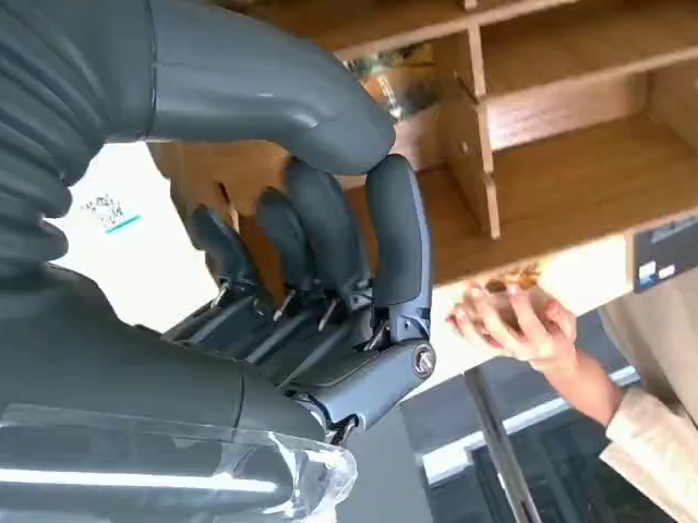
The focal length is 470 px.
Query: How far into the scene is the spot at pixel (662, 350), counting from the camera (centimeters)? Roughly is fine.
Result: 66 centimeters.
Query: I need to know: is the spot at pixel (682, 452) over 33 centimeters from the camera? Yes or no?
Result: Yes.
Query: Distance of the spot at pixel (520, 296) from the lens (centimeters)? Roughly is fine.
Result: 44 centimeters.
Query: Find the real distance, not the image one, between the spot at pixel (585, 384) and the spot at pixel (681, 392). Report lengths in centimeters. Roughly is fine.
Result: 18 centimeters.
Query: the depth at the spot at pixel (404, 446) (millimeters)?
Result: 1078 millimeters.
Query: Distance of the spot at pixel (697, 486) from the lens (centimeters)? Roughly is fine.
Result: 57 centimeters.
